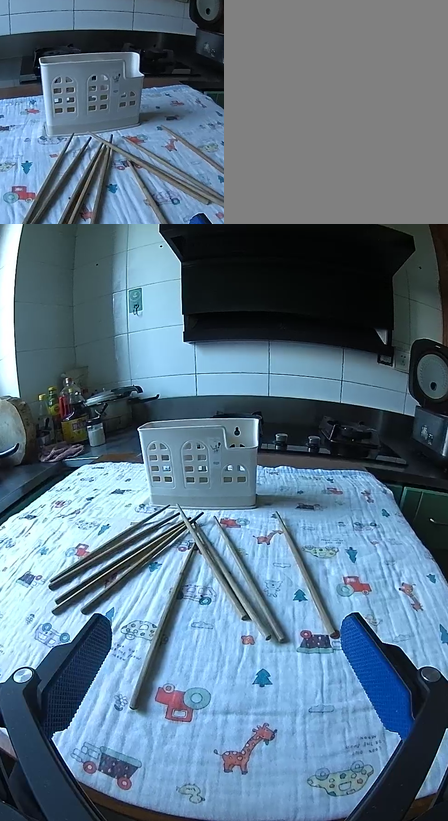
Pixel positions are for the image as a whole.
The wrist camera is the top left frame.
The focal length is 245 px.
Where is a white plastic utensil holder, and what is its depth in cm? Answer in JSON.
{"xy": [91, 93], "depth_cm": 43.3}
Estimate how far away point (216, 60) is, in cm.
101.2
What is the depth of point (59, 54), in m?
0.975
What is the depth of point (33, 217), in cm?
29.2
